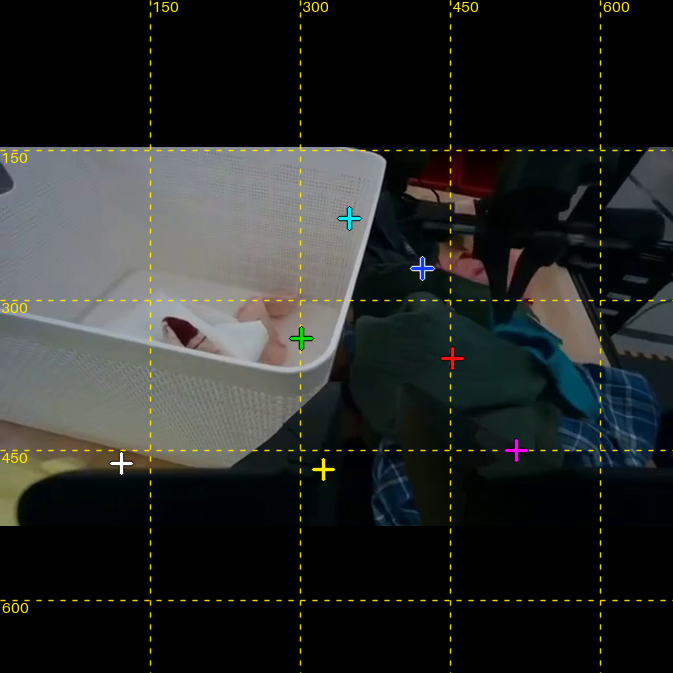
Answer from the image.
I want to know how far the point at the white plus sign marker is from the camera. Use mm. ~324 mm.
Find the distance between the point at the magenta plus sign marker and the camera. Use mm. ~64 mm.
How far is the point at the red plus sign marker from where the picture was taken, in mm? ~224 mm.
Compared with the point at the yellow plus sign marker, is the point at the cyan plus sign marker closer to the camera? No.
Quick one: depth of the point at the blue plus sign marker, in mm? ~430 mm.
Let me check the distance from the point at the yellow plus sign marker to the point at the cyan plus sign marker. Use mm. ~372 mm.
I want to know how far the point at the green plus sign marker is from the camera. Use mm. ~446 mm.
